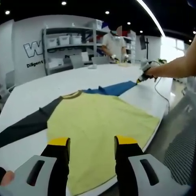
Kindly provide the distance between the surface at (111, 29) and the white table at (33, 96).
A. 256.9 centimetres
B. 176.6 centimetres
B

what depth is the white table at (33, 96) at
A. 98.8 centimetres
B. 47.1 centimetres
B

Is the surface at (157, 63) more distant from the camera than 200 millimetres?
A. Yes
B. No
A

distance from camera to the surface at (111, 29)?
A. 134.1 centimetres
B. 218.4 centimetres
A

